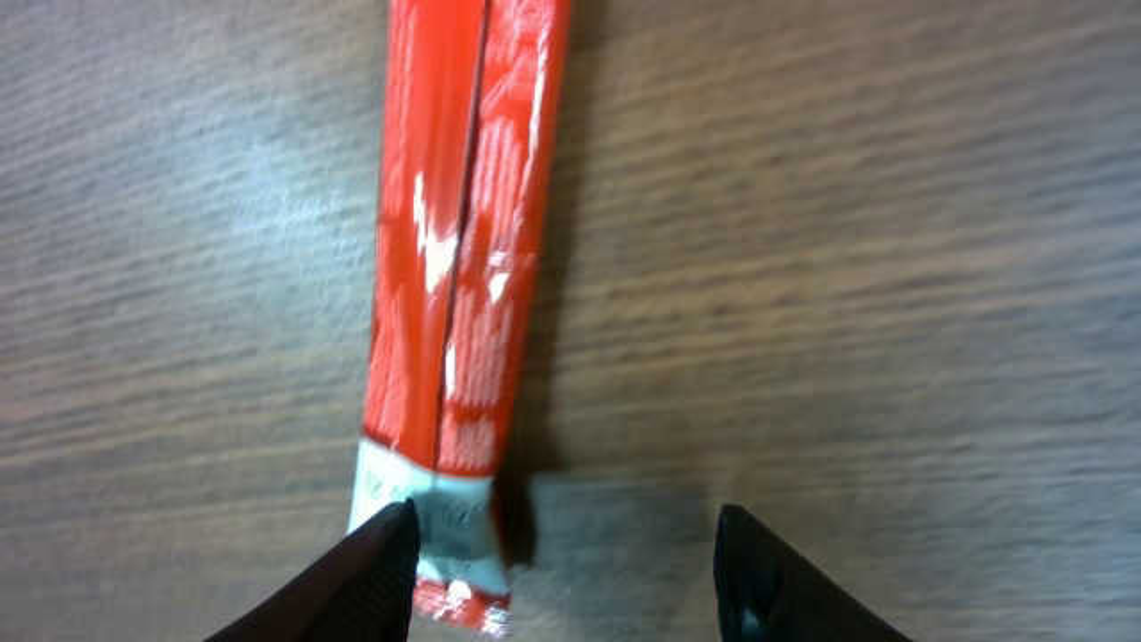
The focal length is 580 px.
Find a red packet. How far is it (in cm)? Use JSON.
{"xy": [476, 50], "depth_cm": 8.2}
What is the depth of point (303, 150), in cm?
10.5
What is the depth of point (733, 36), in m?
0.088
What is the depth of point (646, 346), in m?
0.098
